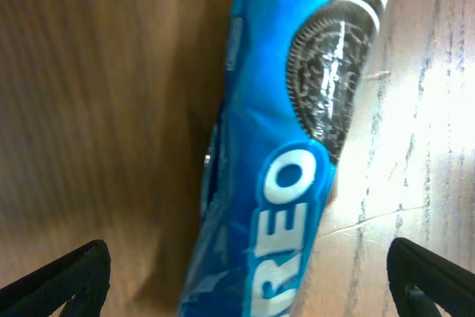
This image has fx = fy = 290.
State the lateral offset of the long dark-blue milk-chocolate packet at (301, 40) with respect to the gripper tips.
14 mm right
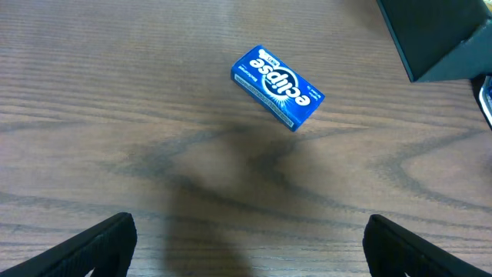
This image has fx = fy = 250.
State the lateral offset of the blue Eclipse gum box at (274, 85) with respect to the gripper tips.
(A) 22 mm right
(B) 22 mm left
(A) 22 mm right
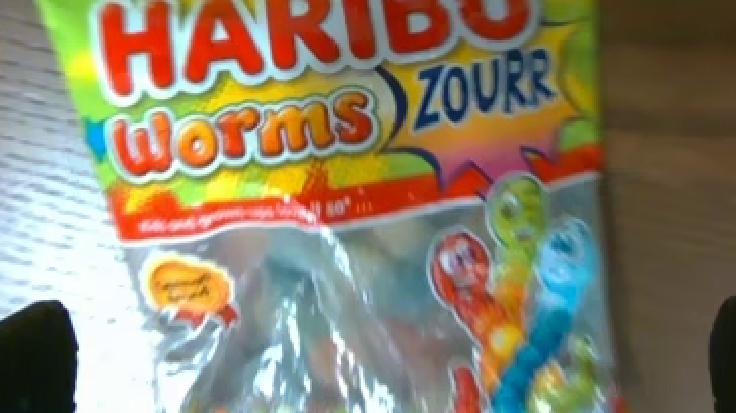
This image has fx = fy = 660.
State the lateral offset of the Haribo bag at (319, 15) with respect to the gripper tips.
16 mm left
